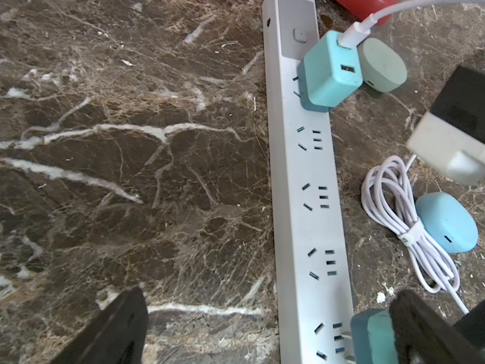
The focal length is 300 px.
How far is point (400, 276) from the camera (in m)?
0.259
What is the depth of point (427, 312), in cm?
8.0
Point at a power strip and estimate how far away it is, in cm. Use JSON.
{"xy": [311, 264], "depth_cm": 19.6}
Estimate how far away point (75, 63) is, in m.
0.206
